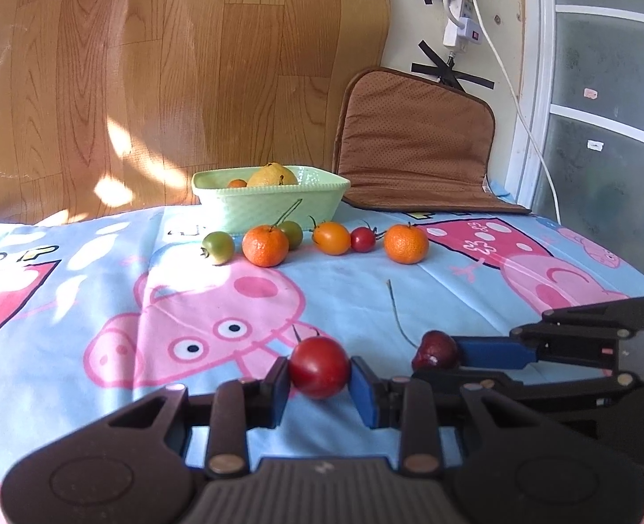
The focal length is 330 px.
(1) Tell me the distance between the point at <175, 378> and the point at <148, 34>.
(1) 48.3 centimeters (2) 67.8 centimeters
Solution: 1
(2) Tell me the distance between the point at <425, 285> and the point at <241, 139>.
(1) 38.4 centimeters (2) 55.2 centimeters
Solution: 1
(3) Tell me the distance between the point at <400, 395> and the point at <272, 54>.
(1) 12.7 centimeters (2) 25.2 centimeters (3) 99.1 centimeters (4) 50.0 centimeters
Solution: 4
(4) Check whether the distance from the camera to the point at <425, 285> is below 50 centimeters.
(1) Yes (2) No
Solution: 1
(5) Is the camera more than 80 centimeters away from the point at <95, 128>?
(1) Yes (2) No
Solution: 2
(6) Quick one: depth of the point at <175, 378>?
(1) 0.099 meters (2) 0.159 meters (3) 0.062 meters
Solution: 2
